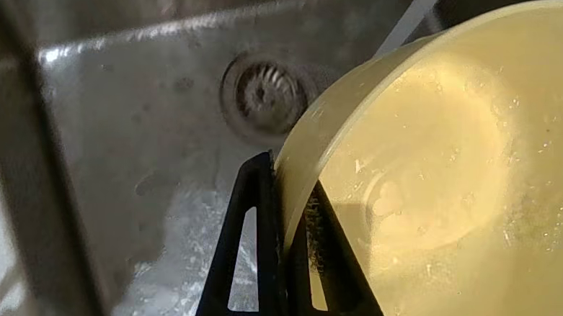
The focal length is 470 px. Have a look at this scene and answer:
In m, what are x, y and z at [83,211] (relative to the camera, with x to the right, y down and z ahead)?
(-0.197, 0.053, 0.445)

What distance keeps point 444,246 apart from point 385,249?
0.086 feet

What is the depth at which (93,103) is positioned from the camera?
0.47 m

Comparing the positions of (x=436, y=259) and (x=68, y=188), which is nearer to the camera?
(x=436, y=259)

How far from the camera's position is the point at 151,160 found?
47.9 cm

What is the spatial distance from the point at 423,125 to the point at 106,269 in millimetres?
363

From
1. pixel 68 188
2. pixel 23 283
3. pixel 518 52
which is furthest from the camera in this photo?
pixel 68 188

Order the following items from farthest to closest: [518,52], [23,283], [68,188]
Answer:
[68,188]
[23,283]
[518,52]

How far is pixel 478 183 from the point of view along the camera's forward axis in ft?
0.62

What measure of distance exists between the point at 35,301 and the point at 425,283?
18.5cm

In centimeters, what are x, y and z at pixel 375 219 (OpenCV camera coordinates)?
(3.4, 2.3, 17.8)

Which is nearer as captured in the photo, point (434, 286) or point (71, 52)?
point (434, 286)

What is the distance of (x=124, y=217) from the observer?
1.499ft

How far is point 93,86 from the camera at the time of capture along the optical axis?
18.68 inches

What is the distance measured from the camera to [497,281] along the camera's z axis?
19.3 cm

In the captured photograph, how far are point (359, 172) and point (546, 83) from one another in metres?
0.07

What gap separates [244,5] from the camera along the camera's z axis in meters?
0.54

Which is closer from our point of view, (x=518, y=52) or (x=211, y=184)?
(x=518, y=52)

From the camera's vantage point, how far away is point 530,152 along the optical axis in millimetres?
186

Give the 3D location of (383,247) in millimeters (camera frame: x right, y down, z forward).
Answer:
(38, 34, 182)

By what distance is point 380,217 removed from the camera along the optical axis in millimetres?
179

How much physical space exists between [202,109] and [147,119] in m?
0.06

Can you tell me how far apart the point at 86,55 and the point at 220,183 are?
19.4 centimetres
